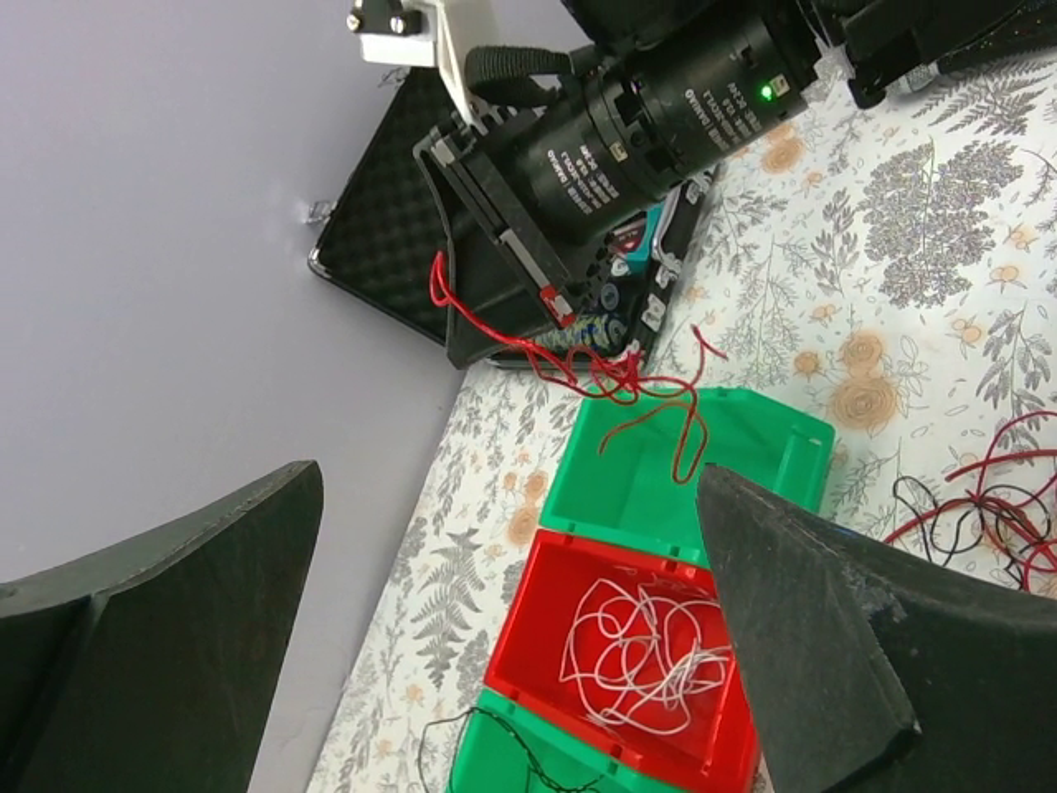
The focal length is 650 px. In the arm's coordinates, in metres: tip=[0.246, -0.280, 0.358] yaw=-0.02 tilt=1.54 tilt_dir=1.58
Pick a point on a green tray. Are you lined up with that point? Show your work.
Green tray: pixel (618, 496)
Spot straight below the gripper: (913, 720)
Error right in the picture ≈ -0.163 m
Error up in the picture ≈ 0.190 m
Picture right, in the arm's axes = (cos(yaw), sin(yaw)) = (cos(-0.02), sin(-0.02)) = (1.000, -0.020)
Picture up, in the arm's axes = (-sin(yaw), cos(yaw)) = (0.020, 1.000)
Move = error right × picture right + error up × picture up = -0.163 × (1.000, -0.020) + 0.190 × (0.020, 1.000) = (-0.159, 0.193) m
Target = tip + move = (0.246, -0.280) + (-0.159, 0.193) = (0.087, -0.087) m
Length of the move = √((-0.159)² + 0.193²) = 0.250 m
Lined up (within 0.02 m)? 0.250 ≥ 0.02, so no
